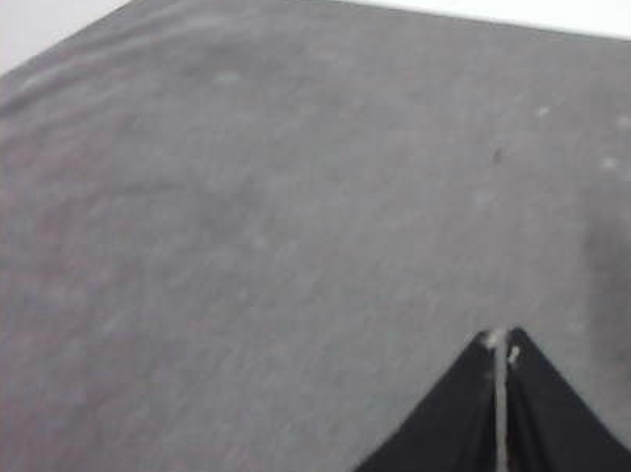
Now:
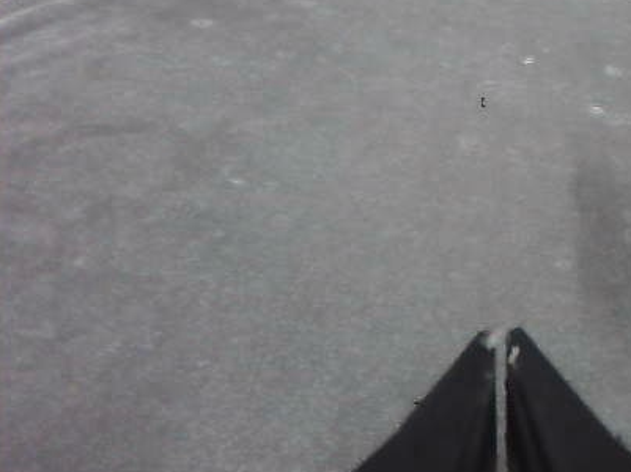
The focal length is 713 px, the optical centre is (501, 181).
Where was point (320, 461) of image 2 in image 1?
out of view
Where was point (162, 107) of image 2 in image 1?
[189, 166]
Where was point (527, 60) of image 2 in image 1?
[541, 112]
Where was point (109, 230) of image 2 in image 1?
[137, 293]
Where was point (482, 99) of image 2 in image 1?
[496, 154]
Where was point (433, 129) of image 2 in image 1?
[449, 186]
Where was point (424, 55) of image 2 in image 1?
[441, 108]
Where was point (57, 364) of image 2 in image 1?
[88, 432]
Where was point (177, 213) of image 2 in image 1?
[202, 275]
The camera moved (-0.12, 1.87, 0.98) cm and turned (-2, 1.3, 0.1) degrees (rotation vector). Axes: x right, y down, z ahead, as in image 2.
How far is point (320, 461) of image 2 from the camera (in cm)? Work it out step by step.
Same point in image 1: out of view, so can't triangulate
Depth ≈ 23.2 cm
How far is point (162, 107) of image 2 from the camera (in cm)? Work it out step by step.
Same point in image 1: (189, 166)
Lens distortion: small
Corrected for the turn = (189, 166) rotated by (2, -1.3, -0.1) degrees = (169, 141)
Shift in y = 141 − 107 = 34 px
Pixels from centre = 141 − 181 = -40 px
Depth = (focal length × move down − pixels from centre × move ahead) ÷ shift = (713 × 1.87 − (-40) × 0.98) ÷ 34 = (1333.31 − (-39.2)) ÷ 34 = 1372.51 ÷ 34 = 40.4 cm
